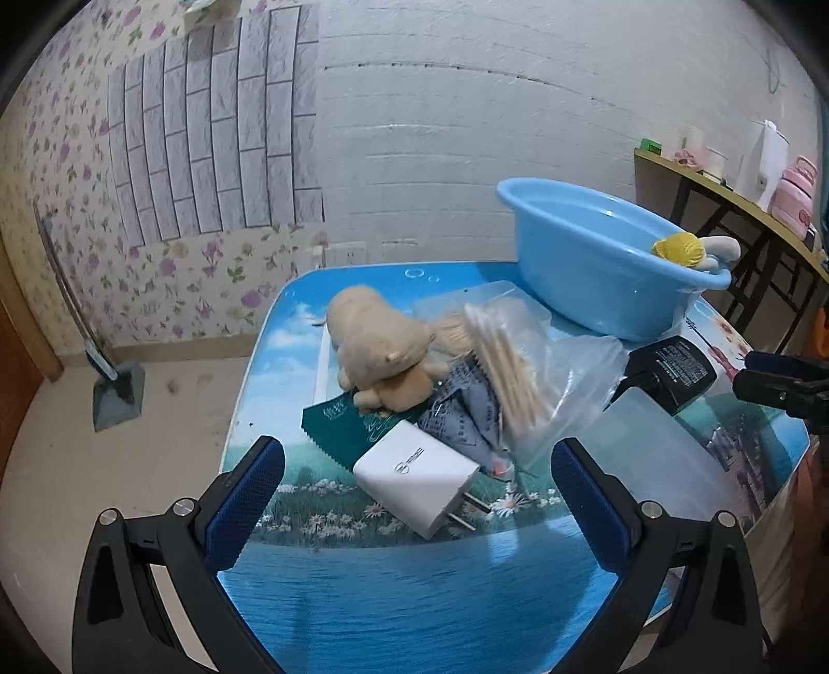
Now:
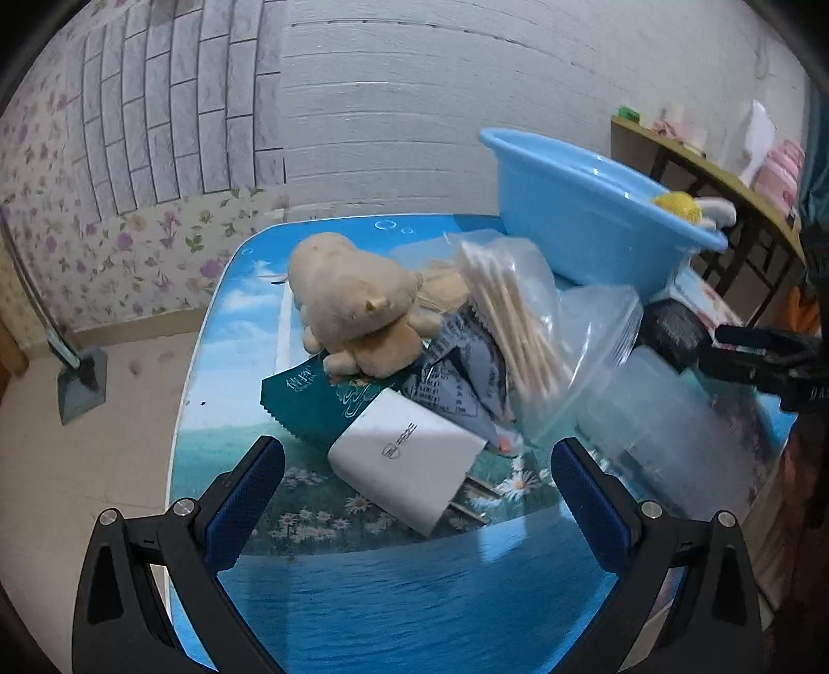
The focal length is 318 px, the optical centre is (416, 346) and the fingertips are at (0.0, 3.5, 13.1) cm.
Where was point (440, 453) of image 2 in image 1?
[441, 472]
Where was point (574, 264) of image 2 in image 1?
[582, 308]
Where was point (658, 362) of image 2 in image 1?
[648, 402]
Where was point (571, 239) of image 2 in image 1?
[577, 287]
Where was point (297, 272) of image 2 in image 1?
[334, 322]
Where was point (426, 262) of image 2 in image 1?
[444, 312]
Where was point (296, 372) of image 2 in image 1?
[331, 404]
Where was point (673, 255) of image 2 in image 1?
[678, 297]
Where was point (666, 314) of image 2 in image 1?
[668, 353]
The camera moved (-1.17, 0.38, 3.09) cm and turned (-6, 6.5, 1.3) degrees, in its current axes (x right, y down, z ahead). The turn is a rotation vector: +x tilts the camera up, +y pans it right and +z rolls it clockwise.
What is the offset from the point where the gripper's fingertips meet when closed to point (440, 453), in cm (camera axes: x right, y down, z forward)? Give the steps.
Same point in image 1: (441, 472)
Lens distortion: small
Corrected for the turn = (441, 472) rotated by (6, -6.5, -1.3) degrees = (407, 434)
Parallax in x = 407 - 440 = -33 px
Pixels from centre = 407 - 416 = -9 px
Depth = (focal length × move right - pixels from centre × move ahead) / parallax = (318 × (-1.17) - (-9) × 3.09) / (-33) = (-372.06 - (-27.81)) / (-33) = -344.25 / (-33) = 10.4 cm
Right of the camera = (x - centre x) × depth / focal length = (440 - 416) × 10.4 / 318 = 0.8 cm
Down from the camera = (y - centre y) × depth / focal length = (453 - 346) × 10.4 / 318 = 3.5 cm
From the fingertips = (right, down, depth) - fingertips = (0.8, 3.5, 10.4) - (0.0, 3.5, 13.1) = (0.8, 0.0, -2.7) cm
Would the fingertips close on that exact spot? maybe
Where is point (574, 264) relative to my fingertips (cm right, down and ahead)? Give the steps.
Same point in image 1: (582, 308)
Lens distortion: significant, but it mostly cancels in the depth
Corrected for the turn = (582, 308) rotated by (6, -6.5, -1.3) degrees = (540, 273)
Parallax in x = 540 - 574 = -34 px
Pixels from centre = 540 - 416 = 124 px
Depth = (focal length × move right - pixels from centre × move ahead) / parallax = (318 × (-1.17) - 124 × 3.09) / (-34) = (-372.06 - 383.16) / (-34) = -755.22 / (-34) = 22.2 cm
Right of the camera ≈ 12.4 cm
Down from the camera ≈ -6.5 cm
From the fingertips = (right, down, depth) - fingertips = (12.4, -6.5, 22.2) - (0.0, 3.5, 13.1) = (12.4, -10.0, 9.1) cm
Would the fingertips close on that exact spot? no
